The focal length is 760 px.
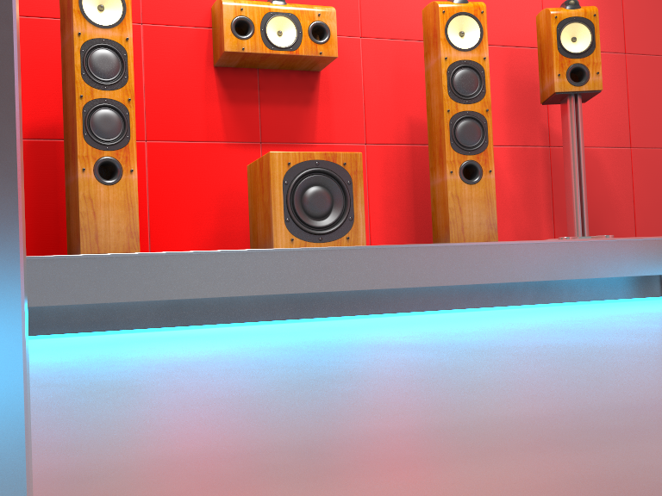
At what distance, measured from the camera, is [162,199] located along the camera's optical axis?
10.5ft

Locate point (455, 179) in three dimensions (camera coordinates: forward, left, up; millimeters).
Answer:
(3103, -503, 277)

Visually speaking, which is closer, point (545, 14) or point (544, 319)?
point (544, 319)

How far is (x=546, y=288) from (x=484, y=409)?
235 centimetres

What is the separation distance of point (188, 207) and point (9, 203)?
305 cm

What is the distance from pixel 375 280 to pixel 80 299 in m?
0.98

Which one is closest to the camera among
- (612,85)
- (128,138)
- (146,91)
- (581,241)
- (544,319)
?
(544,319)

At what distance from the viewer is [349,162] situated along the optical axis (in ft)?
9.33

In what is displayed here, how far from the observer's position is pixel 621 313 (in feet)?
7.94

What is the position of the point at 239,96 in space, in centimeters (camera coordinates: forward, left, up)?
(334, 40, 67)

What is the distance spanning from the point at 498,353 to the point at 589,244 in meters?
1.68

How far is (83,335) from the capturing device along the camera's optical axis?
2.39 metres

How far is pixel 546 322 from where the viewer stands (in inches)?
84.9

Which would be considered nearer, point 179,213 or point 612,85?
point 179,213

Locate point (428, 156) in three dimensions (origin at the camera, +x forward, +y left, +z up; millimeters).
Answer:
(3327, -424, 398)

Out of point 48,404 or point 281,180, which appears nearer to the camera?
point 48,404

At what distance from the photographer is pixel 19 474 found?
238 mm

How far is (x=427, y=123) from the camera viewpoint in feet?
10.9

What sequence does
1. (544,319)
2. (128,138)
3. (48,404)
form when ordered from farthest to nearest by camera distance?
(128,138)
(544,319)
(48,404)

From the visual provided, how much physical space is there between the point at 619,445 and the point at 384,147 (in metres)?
2.95

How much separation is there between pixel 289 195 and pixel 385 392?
176cm

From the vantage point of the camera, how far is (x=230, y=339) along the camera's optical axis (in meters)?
2.01

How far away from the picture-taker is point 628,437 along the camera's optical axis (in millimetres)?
727
